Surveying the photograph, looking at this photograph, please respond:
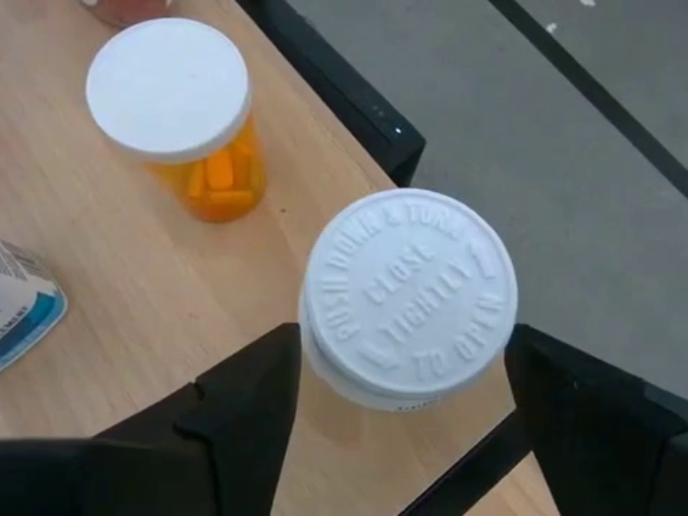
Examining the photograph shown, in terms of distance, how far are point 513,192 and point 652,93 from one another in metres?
0.55

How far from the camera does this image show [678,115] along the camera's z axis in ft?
4.24

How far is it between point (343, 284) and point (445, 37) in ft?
4.71

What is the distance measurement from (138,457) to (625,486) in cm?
6.4

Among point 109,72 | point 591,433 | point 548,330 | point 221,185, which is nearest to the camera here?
point 591,433

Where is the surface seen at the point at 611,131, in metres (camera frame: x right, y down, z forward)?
(0.752, -0.357, 1.270)

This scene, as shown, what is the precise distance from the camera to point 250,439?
72 millimetres

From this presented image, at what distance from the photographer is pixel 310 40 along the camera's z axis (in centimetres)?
82.4

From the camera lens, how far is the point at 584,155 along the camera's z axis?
1.25 metres

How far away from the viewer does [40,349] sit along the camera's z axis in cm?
18.2

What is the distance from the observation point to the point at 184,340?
0.603 ft

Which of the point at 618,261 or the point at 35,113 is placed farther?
the point at 618,261

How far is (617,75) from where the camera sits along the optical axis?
4.346 feet

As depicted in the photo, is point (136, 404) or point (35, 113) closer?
point (136, 404)

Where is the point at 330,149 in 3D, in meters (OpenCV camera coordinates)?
(-0.006, -0.047, 0.206)

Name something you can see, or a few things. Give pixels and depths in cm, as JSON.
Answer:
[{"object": "white-capped bottle", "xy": [407, 293], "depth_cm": 9.2}]

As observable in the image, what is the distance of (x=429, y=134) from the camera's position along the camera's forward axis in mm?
1257

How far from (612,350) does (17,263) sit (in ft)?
4.06
